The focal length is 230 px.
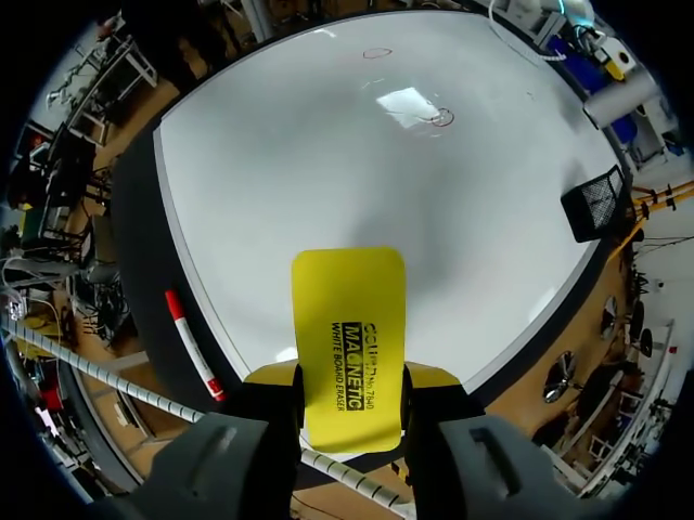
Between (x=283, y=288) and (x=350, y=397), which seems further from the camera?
(x=283, y=288)

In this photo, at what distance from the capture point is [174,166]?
224 mm

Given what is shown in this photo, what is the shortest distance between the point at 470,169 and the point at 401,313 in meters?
0.21

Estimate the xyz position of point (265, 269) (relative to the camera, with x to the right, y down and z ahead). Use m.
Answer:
(-0.084, 0.004, 0.210)

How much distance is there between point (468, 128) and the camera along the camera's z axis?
0.22 meters

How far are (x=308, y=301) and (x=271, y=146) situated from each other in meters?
0.21

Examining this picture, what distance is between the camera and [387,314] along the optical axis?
88mm

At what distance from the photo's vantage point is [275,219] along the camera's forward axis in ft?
0.70

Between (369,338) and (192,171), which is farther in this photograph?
(192,171)

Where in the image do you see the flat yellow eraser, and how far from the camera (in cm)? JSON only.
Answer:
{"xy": [349, 346], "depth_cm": 8.7}

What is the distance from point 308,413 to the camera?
85 millimetres

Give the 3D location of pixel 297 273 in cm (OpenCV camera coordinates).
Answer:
(-2.1, 0.3, 8.8)

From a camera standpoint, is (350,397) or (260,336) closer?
(350,397)

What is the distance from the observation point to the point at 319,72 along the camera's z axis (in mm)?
229

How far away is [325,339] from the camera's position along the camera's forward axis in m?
0.09

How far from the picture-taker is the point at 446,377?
0.260 feet

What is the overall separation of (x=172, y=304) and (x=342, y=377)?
0.24 m

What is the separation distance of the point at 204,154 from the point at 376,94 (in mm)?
230
